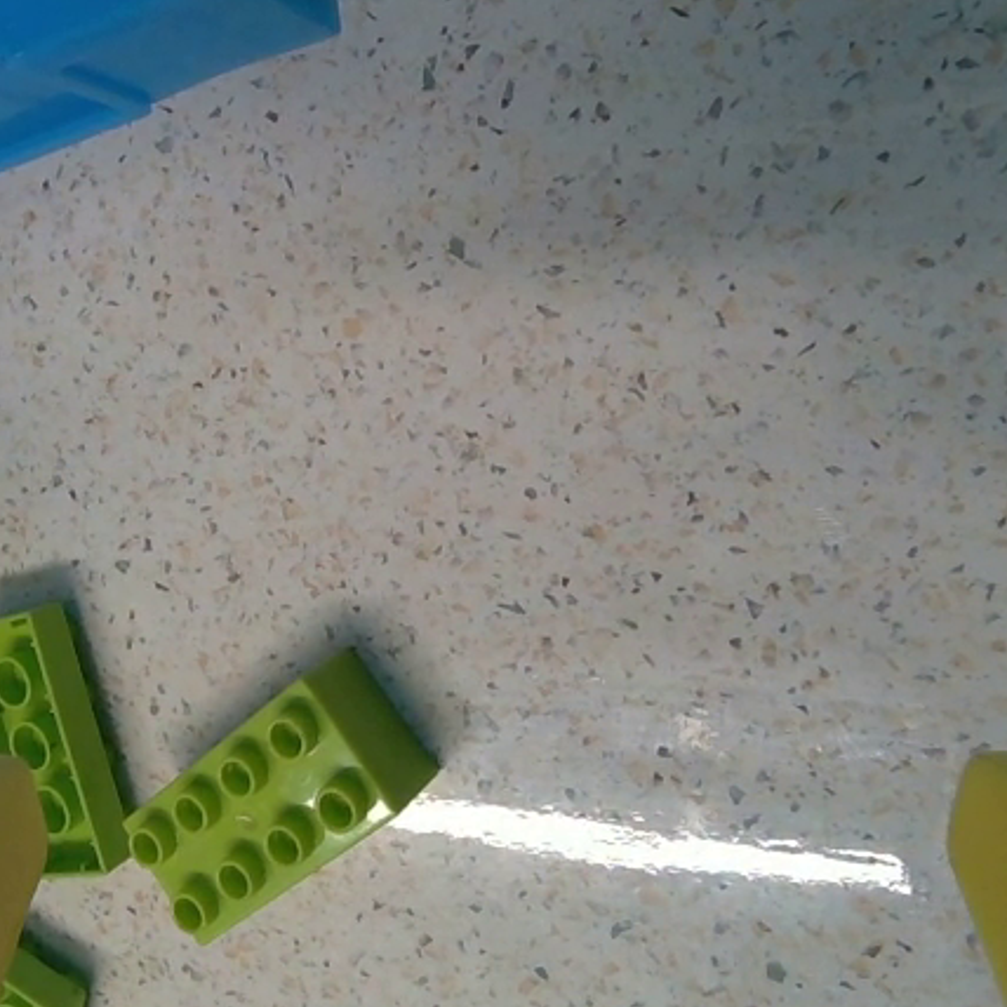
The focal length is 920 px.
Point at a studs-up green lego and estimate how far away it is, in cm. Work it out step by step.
Position in the image: (325, 765)
Edges: (228, 739), (323, 864)
Span in the image = sqrt((323 - 228)^2 + (864 - 739)^2) = 157 px
Real span: about 3.1 cm
Distance from the camera = focal length * real span / span in the image = 920 * 3.1 / 157 = 18.2 cm
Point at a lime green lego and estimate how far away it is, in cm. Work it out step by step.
Position in the image: (29, 702)
Edges: (3, 618), (78, 873)
Span in the image = sqrt((78 - 3)^2 + (873 - 618)^2) = 266 px
Real span: about 6.4 cm
Distance from the camera = focal length * real span / span in the image = 920 * 6.4 / 266 = 22.1 cm
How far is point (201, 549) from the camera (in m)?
0.20
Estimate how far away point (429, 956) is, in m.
0.20
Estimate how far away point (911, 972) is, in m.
0.16
